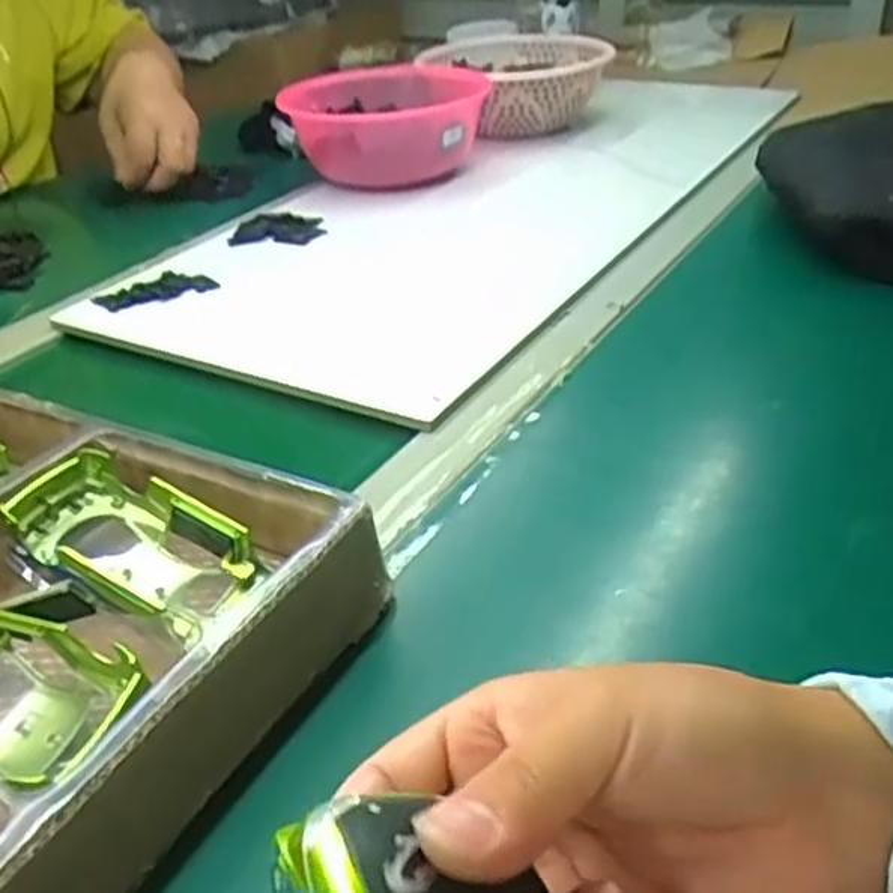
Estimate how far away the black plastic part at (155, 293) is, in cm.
66.5
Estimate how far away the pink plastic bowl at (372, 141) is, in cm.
90.1
